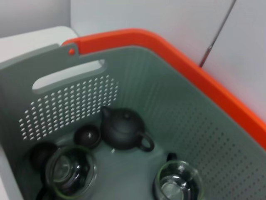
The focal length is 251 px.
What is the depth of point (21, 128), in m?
0.37
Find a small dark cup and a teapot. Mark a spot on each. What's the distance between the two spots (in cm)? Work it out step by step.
Small dark cup: at (87, 134), depth ≈ 44.5 cm
Teapot: at (123, 128), depth ≈ 44.9 cm
Gap across the image ≈ 6.4 cm
Depth gap = 44.9 - 44.5 = 0.4 cm
Distance = √(gap across the image² + depth gap²) = √(6.4² + 0.4²) = 6.4 cm
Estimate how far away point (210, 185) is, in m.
0.42
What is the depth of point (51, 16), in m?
0.68
